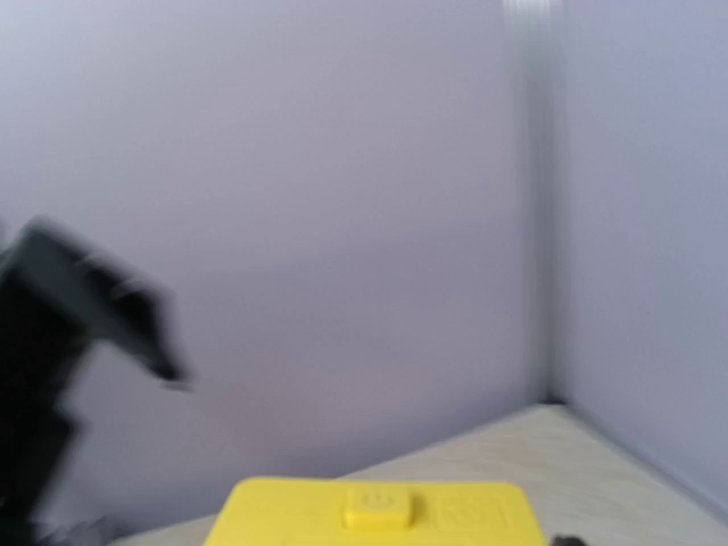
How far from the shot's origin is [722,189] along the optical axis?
57.5cm

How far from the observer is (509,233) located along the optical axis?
90.0 cm

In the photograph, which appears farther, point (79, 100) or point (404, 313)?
point (404, 313)

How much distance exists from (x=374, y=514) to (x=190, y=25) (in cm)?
65.4

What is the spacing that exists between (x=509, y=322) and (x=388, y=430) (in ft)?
0.87

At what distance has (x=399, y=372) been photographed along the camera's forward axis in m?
0.87

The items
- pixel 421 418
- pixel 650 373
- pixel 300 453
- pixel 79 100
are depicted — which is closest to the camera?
pixel 79 100

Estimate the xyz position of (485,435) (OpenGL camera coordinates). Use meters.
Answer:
(0.195, -0.249, -0.866)

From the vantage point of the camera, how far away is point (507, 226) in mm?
896

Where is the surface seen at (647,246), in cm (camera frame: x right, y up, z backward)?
(36.8, 3.4, -69.2)

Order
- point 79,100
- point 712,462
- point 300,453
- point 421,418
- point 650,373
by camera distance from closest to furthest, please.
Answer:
point 79,100 → point 712,462 → point 650,373 → point 300,453 → point 421,418

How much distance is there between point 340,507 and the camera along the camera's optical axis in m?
0.11

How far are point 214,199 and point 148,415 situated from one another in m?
0.29

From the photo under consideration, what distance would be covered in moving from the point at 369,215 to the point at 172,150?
0.902ft

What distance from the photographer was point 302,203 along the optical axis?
74.0 centimetres

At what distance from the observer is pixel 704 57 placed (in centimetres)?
55.1

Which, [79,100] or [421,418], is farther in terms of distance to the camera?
[421,418]

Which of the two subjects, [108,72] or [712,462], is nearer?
[108,72]

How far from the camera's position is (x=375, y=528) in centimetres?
10.0

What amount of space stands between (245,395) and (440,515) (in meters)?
0.69

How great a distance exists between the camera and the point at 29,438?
22.6 cm

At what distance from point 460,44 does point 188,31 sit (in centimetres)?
38.1

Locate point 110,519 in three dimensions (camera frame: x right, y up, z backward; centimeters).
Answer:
(-33.9, -33.7, -72.3)
